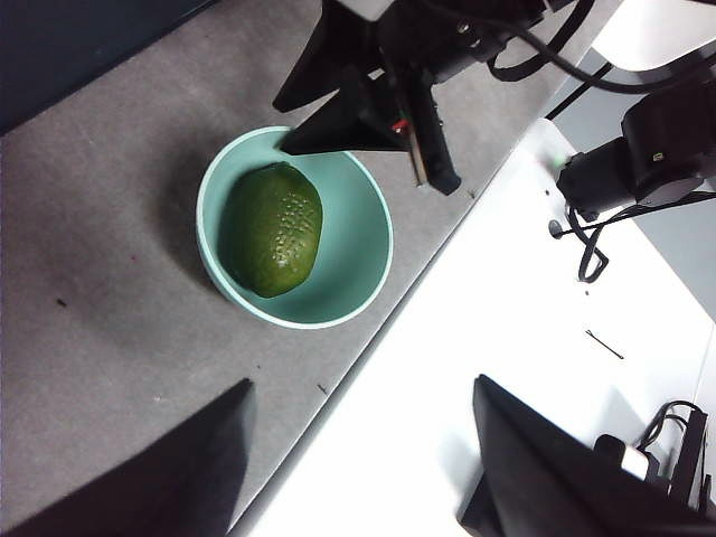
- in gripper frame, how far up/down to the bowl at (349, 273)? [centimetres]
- 4.5 centimeters down
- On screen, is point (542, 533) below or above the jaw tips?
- below
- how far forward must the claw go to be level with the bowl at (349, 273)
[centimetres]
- 19.8 centimeters
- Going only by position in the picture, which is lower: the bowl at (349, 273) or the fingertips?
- the fingertips
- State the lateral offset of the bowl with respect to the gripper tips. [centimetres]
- 1.2 centimeters left
